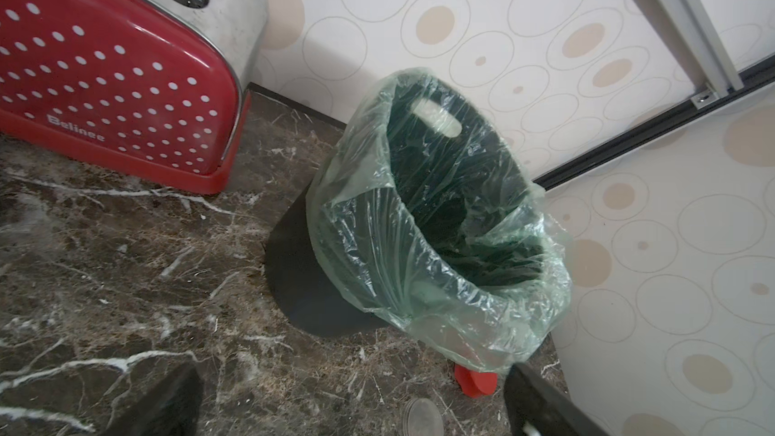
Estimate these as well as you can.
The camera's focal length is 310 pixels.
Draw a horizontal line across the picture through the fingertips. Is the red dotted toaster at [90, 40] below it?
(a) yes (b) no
(b) no
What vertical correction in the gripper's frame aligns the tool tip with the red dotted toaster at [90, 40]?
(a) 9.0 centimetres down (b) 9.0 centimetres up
(b) 9.0 centimetres up
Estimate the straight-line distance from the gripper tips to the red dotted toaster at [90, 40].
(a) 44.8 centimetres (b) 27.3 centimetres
(b) 27.3 centimetres
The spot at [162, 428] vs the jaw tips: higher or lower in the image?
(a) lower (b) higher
(a) lower
